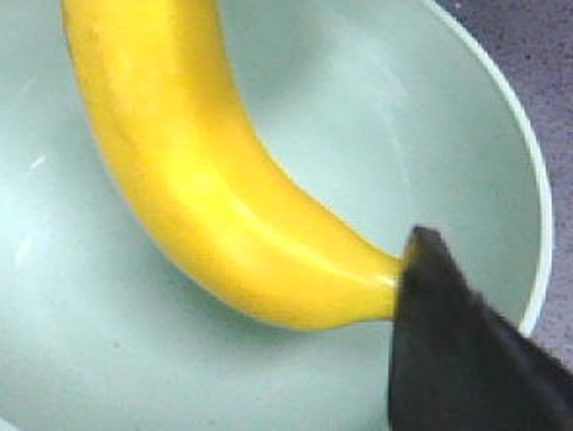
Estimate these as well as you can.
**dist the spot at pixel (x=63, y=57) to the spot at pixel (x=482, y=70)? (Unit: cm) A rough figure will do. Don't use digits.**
Fourteen centimetres.

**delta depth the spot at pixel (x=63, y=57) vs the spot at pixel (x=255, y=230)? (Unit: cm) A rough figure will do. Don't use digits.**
Seven centimetres.

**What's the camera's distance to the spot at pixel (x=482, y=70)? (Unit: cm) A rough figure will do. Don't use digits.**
Thirty centimetres.

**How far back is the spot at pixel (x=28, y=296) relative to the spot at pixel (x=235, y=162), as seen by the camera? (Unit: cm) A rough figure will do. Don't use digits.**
Five centimetres.

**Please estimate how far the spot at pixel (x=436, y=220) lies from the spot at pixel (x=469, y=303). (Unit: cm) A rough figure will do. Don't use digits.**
Twenty-two centimetres.

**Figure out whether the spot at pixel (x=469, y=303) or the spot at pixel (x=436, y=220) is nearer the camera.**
The spot at pixel (x=469, y=303).

